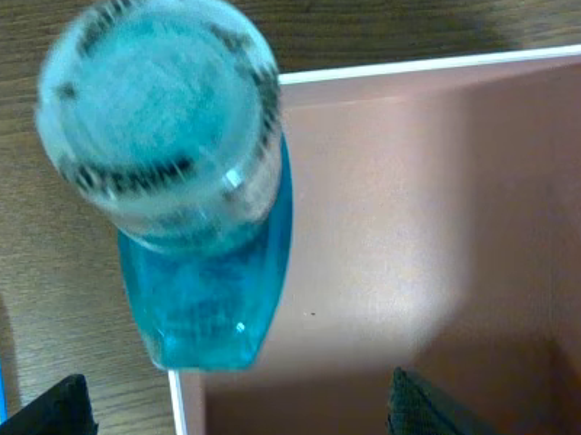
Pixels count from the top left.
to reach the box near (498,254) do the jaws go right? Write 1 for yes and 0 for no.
1
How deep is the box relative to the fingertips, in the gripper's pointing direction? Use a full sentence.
In the pointing direction, the distance still to close between the jaws and the box is 5.7 in.
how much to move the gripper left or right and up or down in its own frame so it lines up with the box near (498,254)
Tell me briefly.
Move 5.2 in to the right and 1.8 in down.
